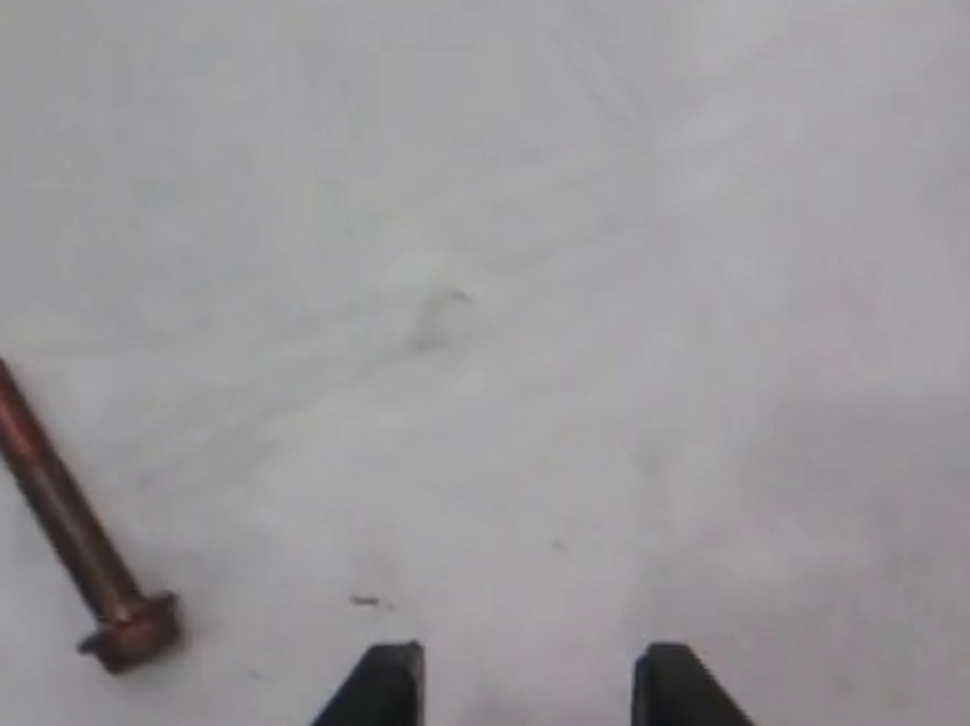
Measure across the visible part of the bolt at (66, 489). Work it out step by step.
True size ≈ 6.1 cm
Edges: (16, 380), (146, 663)
Size in pixels = √((146 − 16)² + (663 − 380)²) = 311 px
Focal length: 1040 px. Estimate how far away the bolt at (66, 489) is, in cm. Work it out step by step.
Depth = focal length × true size ÷ size in pixels = 1040 × 6.1 ÷ 311 = 20.4 cm
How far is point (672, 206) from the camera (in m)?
0.215
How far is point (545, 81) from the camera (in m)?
0.212
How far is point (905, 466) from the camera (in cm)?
22.0
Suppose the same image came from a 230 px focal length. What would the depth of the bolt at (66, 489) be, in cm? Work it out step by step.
Depth = focal length × true size ÷ size in pixels = 230 × 6.1 ÷ 311 = 4.5 cm
